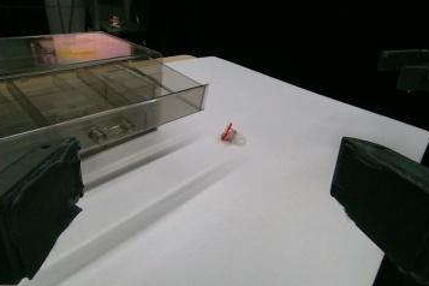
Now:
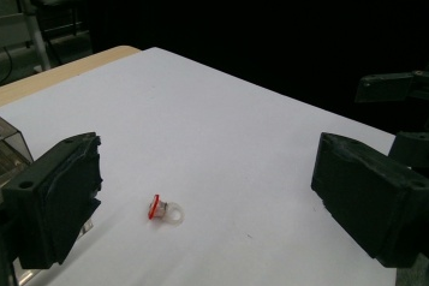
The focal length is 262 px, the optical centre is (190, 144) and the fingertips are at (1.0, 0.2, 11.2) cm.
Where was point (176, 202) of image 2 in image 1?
[242, 133]
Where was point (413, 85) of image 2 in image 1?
[420, 59]
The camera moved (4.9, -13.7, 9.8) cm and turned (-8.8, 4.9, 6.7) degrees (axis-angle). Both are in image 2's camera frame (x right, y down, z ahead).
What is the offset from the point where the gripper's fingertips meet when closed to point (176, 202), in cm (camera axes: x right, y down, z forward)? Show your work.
In image 1: (242, 133)
Lens distortion: small
Corrected for the turn = (242, 133) rotated by (8.8, -4.9, -6.7) degrees = (216, 88)
Shift in y = 88 − 202 = -114 px
Pixels from centre = 88 − 144 = -56 px
Depth = (focal length × move down − pixels from centre × move ahead) / shift = (262 × (-13.7) − (-56) × 9.8) / (-114) = (-3589.4 − (-548.8)) / (-114) = -3040.6 / (-114) = 26.7 cm
Right of the camera = (x − centre x) × depth / focal length = (176 − 190) × 26.7 / 262 = -1.4 cm
Down from the camera = (y − centre y) × depth / focal length = (202 − 144) × 26.7 / 262 = 5.9 cm
From the fingertips = (right, down, depth) − fingertips = (-1.4, 5.9, 26.7) − (1.0, 0.2, 11.2) = (-2.4, 5.7, 15.5) cm
Between the fingers? no
